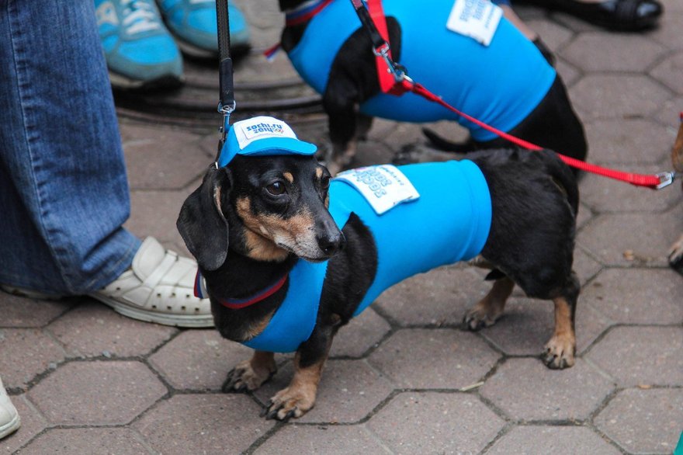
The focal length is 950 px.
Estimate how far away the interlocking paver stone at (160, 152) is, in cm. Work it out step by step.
Opposite edges: (124, 156), (210, 156)
True size ≈ 37.6 cm
Size in pixels = 210 − 124 = 86 px
Distance from the camera = focal length × true size / size in pixels = 950 × 37.6 / 86 = 415.3 cm
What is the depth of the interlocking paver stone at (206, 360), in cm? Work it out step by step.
Opposite edges: (149, 357), (248, 357)
True size ≈ 33.4 cm
Size in pixels = 248 − 149 = 99 px
Distance from the camera = focal length × true size / size in pixels = 950 × 33.4 / 99 = 320.5 cm
